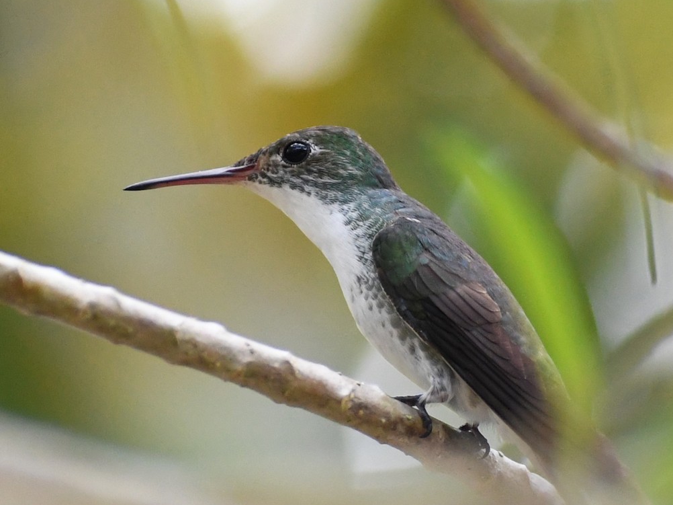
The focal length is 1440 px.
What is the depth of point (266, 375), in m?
0.172
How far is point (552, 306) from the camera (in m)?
0.152
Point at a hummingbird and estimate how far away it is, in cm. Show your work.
Location: (419, 296)
Opposite edges: (266, 146), (620, 481)
Apparent size = √((620 − 266)² + (481 − 146)²) = 487 px
Physical size ≈ 7.9 cm
Depth = focal length × physical size / apparent size = 1440 × 7.9 / 487 = 23.4 cm
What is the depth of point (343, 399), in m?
0.179
